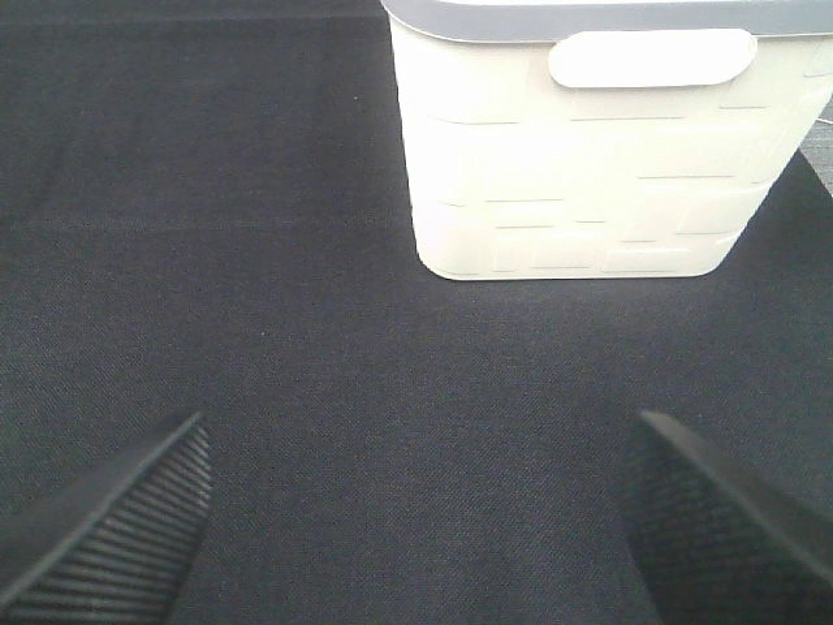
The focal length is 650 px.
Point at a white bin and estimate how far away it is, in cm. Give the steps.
Pixel: (586, 156)
Endpoints: (404, 140), (802, 140)
Size in the image = 802 - 404 = 398 px
Actual size ~ 21.2 cm
Distance = focal length * actual size / size in the image = 650 * 21.2 / 398 = 34.6 cm
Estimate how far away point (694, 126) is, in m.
0.34
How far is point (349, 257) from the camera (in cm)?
47.6
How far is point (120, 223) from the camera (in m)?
0.49
